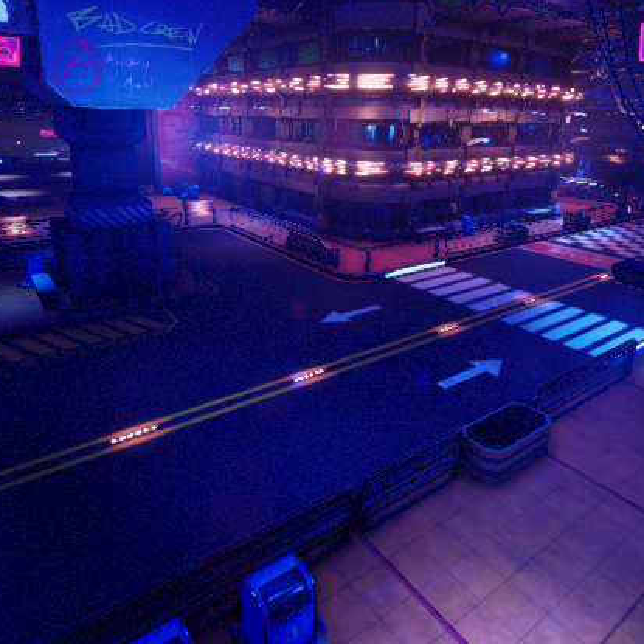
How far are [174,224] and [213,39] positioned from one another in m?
17.5

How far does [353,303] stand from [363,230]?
392 inches

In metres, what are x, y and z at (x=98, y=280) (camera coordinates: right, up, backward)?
(-8.35, 1.65, -18.28)

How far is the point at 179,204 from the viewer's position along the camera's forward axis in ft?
129

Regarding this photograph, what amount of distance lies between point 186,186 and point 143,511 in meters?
36.0

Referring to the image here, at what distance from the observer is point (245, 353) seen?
1635 cm

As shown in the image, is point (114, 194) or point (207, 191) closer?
point (114, 194)

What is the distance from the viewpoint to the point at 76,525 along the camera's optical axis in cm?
982

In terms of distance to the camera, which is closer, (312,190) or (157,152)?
(312,190)

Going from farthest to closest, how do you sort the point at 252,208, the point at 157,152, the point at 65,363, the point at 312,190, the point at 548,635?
the point at 157,152 > the point at 252,208 > the point at 312,190 > the point at 65,363 > the point at 548,635

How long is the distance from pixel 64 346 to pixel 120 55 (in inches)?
380

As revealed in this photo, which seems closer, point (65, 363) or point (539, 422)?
point (539, 422)

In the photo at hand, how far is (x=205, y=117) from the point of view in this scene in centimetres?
4241

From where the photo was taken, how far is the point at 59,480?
10.9m

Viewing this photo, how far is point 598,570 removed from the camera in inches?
360

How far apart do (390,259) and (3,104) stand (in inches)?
1465

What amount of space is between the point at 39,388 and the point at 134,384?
8.34 ft

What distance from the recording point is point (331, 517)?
33.6ft

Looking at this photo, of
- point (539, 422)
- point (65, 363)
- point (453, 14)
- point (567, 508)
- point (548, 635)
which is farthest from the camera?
point (453, 14)

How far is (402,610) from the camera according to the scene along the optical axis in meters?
8.33

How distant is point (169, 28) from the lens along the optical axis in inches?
607

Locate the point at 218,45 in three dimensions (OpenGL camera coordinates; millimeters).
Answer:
(-3725, 9896, -16534)

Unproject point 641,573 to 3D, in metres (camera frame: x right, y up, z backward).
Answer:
(5.37, -4.15, -9.11)
